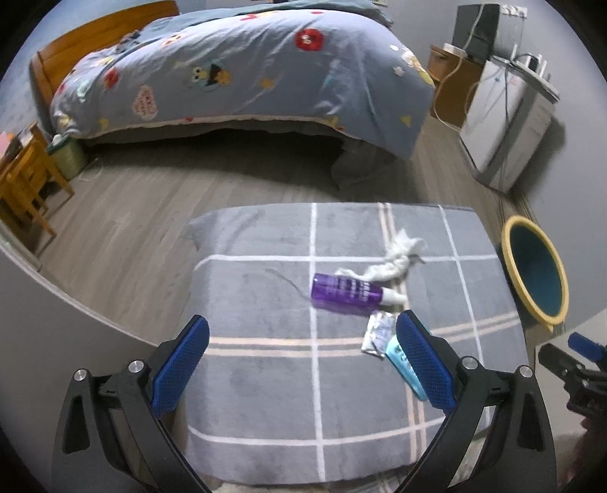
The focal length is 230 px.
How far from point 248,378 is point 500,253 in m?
0.485

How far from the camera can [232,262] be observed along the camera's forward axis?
31.9cm

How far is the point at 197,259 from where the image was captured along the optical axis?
334mm

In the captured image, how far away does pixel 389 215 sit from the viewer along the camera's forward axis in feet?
1.232

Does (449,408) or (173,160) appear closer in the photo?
(449,408)

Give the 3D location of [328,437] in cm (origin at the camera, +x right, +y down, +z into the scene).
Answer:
(2.8, 21.3, 20.2)

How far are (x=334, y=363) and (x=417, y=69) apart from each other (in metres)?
0.669

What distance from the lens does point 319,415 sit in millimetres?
218

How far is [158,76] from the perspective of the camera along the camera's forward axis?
1.717 feet

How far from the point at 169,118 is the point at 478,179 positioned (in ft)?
4.362

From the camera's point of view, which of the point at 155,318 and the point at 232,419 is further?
the point at 155,318

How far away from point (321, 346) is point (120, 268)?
0.646 m

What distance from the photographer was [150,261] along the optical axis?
1.861 feet

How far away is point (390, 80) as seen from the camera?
441mm

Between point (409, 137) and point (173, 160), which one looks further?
point (173, 160)

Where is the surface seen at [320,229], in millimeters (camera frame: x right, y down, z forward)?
(26, -32, 356)

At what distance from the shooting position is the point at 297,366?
250 millimetres

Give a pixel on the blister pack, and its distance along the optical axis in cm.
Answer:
[379,332], 26.6 cm
